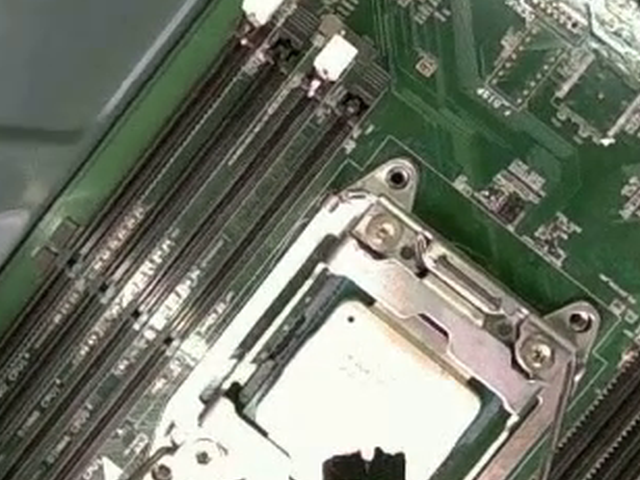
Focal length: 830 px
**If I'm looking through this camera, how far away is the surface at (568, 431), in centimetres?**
20.7 cm.

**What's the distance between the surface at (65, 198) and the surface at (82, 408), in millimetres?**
Best guess: 53 mm.

